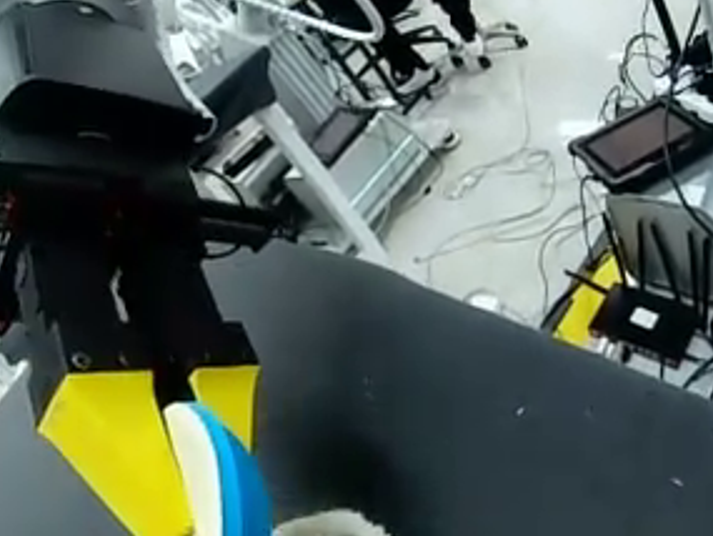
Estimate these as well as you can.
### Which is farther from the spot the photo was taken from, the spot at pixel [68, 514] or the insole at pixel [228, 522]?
The spot at pixel [68, 514] is deeper.

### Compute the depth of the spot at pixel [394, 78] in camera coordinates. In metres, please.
I'd estimate 2.56 metres.

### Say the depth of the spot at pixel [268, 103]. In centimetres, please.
It's roughly 132 centimetres from the lens.

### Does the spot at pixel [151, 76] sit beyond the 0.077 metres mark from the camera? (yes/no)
Yes

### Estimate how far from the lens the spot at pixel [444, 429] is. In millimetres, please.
It's about 179 millimetres away.

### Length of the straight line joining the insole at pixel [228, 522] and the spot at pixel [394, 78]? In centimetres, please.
Estimated: 268 centimetres.

